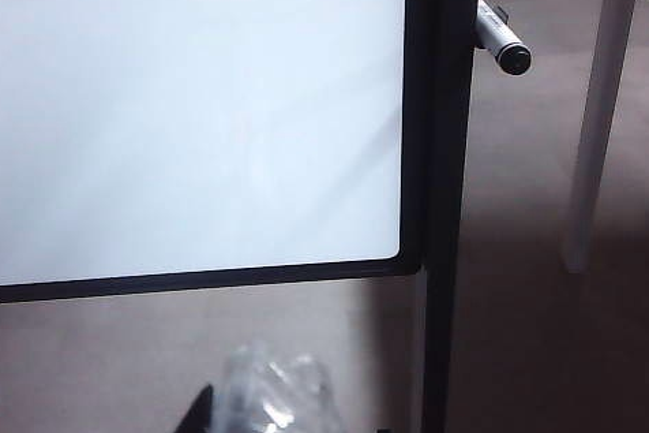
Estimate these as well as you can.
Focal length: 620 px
- The whiteboard at column 111, row 47 within 10 centimeters of the fingers' ends?
- Nope.
